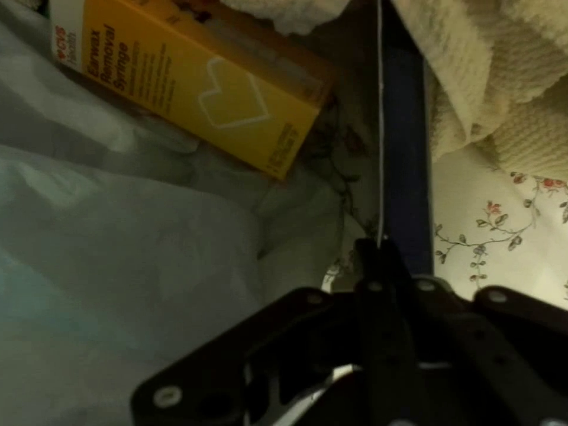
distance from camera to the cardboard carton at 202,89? 191 millimetres.
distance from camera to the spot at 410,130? 157 millimetres.
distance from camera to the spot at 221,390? 88 millimetres.
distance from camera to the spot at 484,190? 284 millimetres.
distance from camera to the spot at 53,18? 183 millimetres.
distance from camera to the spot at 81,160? 192 millimetres.
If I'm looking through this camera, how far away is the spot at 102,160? 195 millimetres.
